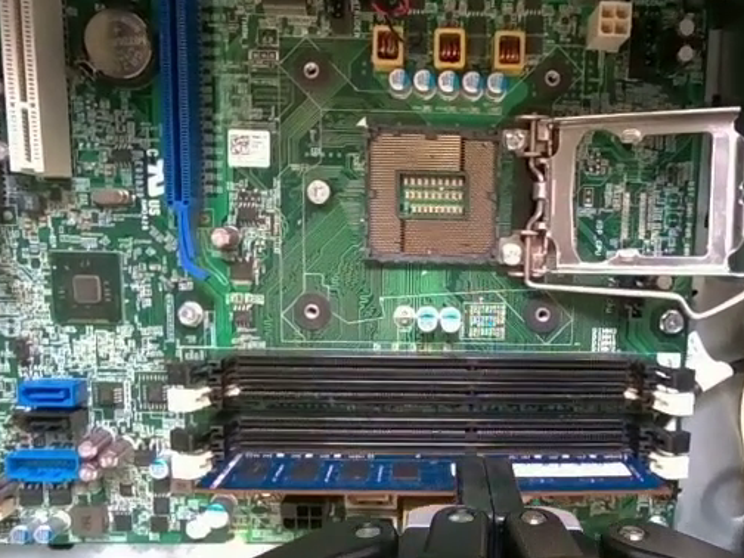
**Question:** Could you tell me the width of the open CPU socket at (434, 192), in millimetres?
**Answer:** ~40 mm.

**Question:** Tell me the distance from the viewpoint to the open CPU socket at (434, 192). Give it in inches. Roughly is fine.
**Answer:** ~7 in.

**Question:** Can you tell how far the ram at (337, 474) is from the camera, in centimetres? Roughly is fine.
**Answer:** ~17 cm.

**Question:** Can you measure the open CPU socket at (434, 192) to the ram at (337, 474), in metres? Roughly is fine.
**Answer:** ~0.09 m.

